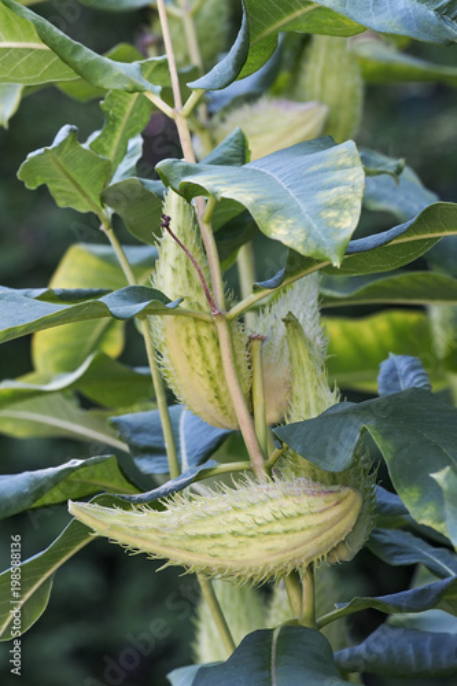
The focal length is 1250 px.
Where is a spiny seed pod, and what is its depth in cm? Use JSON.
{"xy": [236, 528], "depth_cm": 44.5}
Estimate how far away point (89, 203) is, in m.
0.57
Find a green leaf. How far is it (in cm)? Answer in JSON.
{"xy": [286, 192], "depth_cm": 42.0}
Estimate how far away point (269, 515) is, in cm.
44.6
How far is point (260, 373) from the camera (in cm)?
49.6
